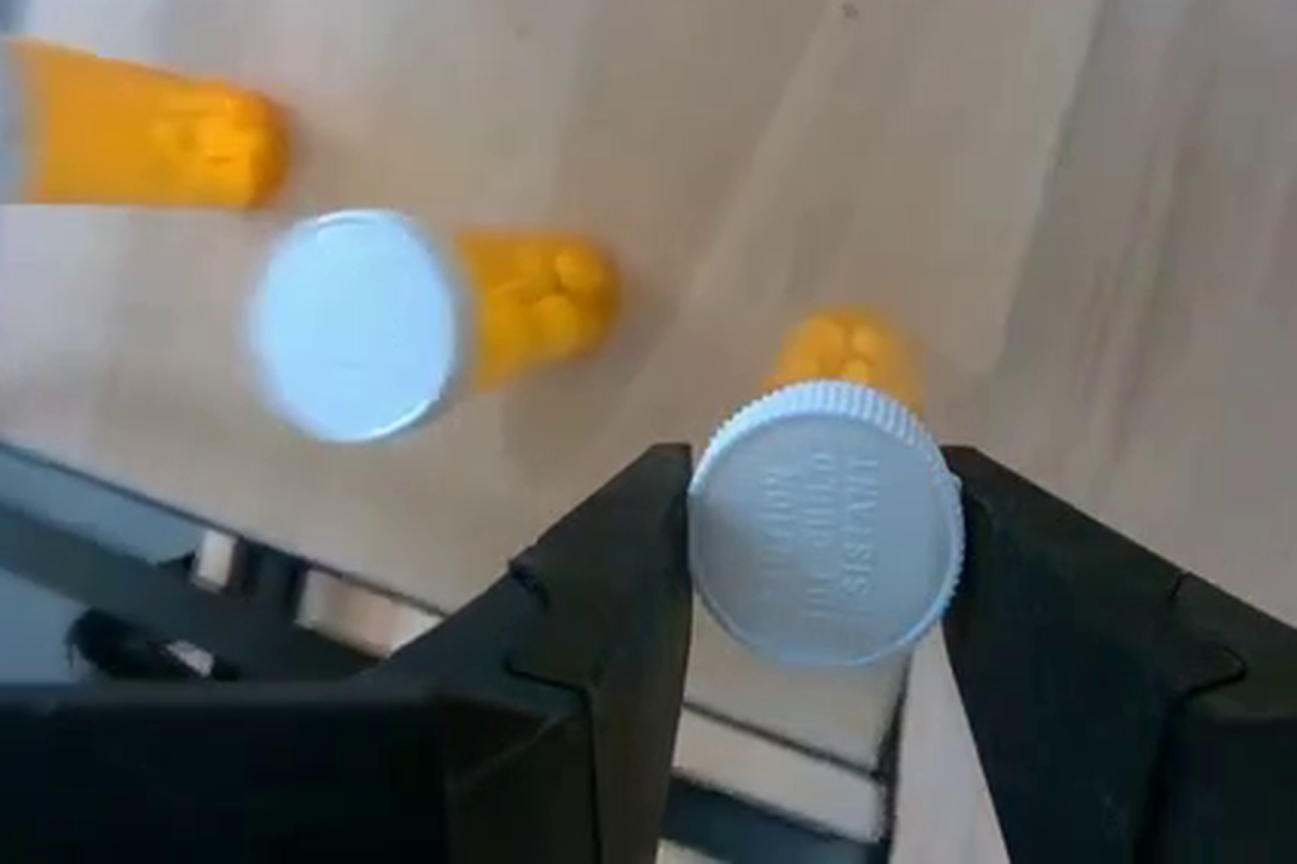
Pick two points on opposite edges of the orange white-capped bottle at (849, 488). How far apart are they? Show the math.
Physical size ~ 2.5 cm
Edges: (691, 488), (959, 488)
Size in pixels = 959 - 691 = 268 px
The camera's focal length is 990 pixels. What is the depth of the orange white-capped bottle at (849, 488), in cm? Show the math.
Depth = focal length * physical size / size in pixels = 990 * 2.5 / 268 = 9.2 cm
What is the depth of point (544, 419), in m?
0.175
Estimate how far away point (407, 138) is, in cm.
17.6
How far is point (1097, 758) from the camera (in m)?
0.068
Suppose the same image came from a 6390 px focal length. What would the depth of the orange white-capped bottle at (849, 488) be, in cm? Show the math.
Depth = focal length * physical size / size in pixels = 6390 * 2.5 / 268 = 59.6 cm
